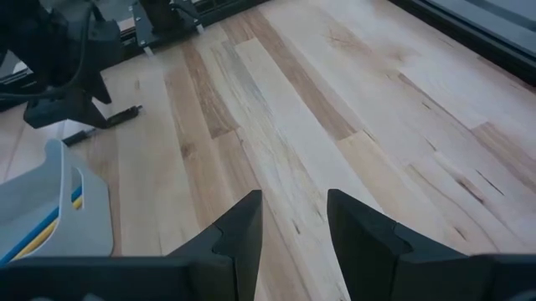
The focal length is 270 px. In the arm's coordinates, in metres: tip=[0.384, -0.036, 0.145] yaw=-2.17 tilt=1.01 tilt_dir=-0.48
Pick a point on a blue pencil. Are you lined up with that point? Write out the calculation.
Blue pencil: pixel (77, 192)
Where the gripper would land if lowered vertically: (314, 281)
Gap right in the image: about -0.248 m
Gap up in the image: about 0.090 m
Image right, in the arm's axes = (cos(yaw), sin(yaw)) = (cos(-2.17), sin(-2.17)) = (-0.564, -0.826)
Image up, in the arm's axes = (-sin(yaw), cos(yaw)) = (0.826, -0.564)
Move = gap right * image right + gap up * image up = -0.248 * (-0.564, -0.826) + 0.090 * (0.826, -0.564) = (0.214, 0.154) m
New position = tip + move = (0.384, -0.036) + (0.214, 0.154) = (0.598, 0.118) m
Length of the move = sqrt(0.214^2 + 0.154^2) = 0.264 m
Lined up (within 0.02 m)? 0.264 >= 0.02, so no
